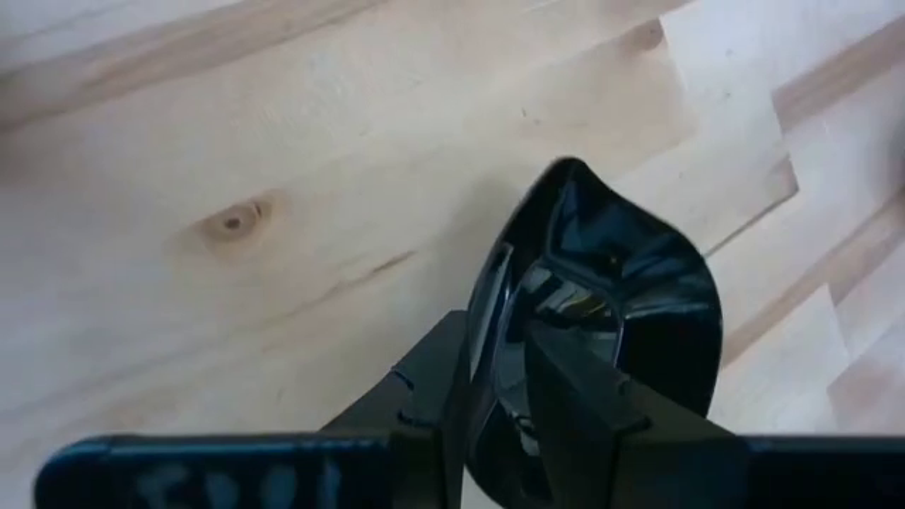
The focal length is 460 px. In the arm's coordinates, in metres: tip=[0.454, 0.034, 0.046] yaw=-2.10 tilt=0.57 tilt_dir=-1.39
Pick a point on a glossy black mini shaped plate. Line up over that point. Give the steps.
Glossy black mini shaped plate: pixel (596, 270)
Spot straight below the gripper: (491, 336)
Gap right in the picture ≈ 0.030 m
Gap up in the picture ≈ 0.015 m
Picture right, in the arm's axes = (cos(yaw), sin(yaw)) = (cos(-2.10), sin(-2.10)) = (-0.505, -0.863)
Picture up, in the arm's axes = (-sin(yaw), cos(yaw)) = (0.863, -0.505)
Move = gap right × picture right + gap up × picture up = 0.030 × (-0.505, -0.863) + 0.015 × (0.863, -0.505) = (-0.002, -0.033) m
Target = tip + move = (0.454, 0.034) + (-0.002, -0.033) = (0.452, 0.001) m
Length of the move = √((-0.002)² + (-0.033)²) = 0.033 m
Lined up before the move (within 0.02 m)? 0.033 ≥ 0.02, so no
